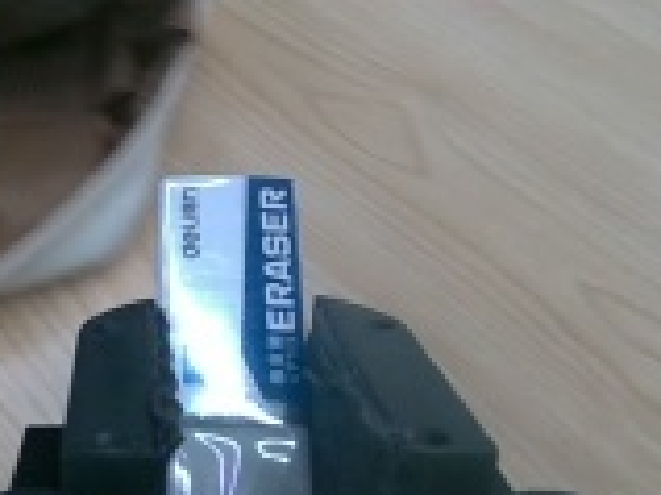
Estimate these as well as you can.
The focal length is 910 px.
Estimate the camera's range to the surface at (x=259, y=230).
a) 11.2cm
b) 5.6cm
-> a
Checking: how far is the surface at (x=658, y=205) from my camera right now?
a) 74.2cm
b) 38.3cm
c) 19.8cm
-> c
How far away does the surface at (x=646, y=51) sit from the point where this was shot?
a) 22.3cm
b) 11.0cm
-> a
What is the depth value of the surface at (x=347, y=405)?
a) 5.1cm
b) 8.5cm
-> b
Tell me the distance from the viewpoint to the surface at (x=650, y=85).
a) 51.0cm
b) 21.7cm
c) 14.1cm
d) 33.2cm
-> b
